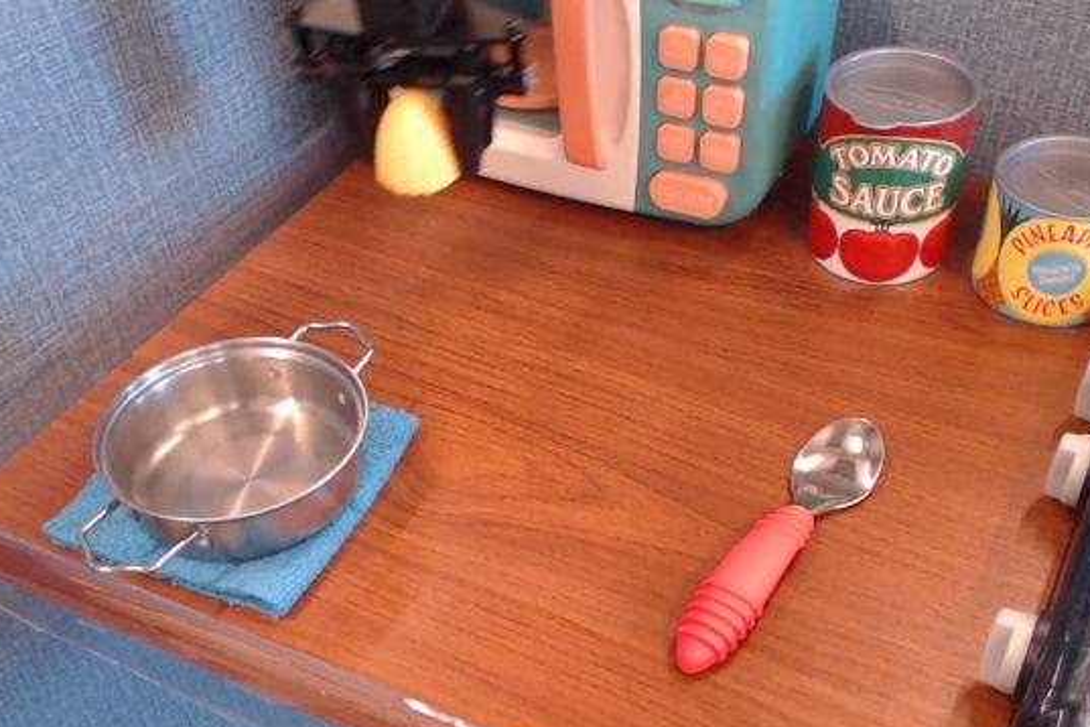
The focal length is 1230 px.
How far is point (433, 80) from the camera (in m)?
0.509
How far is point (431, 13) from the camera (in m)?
0.488
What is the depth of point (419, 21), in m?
0.481
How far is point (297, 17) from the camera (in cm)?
50.1
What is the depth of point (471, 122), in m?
0.511
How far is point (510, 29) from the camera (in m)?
0.488
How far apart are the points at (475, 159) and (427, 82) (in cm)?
3.7
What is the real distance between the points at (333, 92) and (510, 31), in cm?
8.1
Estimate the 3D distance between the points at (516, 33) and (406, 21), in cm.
4.3
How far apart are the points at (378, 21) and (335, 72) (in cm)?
3.2
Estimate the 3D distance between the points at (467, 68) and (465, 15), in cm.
2.1
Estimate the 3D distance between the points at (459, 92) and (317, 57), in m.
0.065
